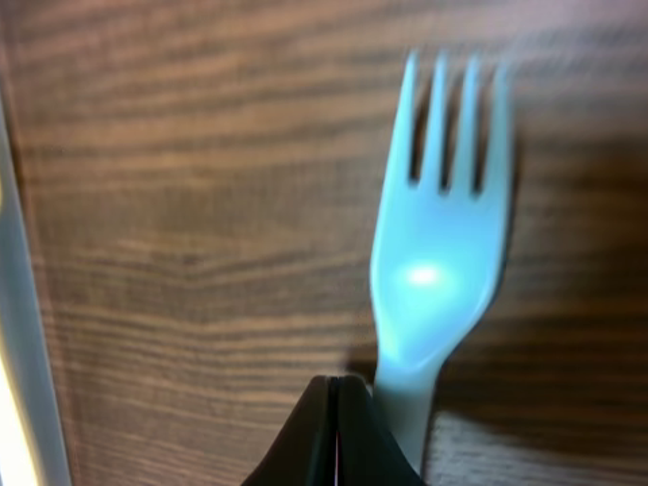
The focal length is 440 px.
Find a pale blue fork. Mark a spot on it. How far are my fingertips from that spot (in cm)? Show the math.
Where the fingertips would meet: pixel (328, 402), depth ≈ 9.5 cm
Pale blue fork: pixel (436, 263), depth ≈ 8.9 cm
Ahead = object depth - fingertip depth = 8.9 - 9.5 = -0.6 cm
Right of the fingertips ≈ 2.2 cm
Down from the fingertips ≈ -3.0 cm
Total distance = √(ahead² + right² + down²) = √((-0.6)² + 2.2² + (-3.0)²) = 3.8 cm
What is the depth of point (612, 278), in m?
0.079
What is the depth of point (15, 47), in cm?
13.1
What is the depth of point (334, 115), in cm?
9.4
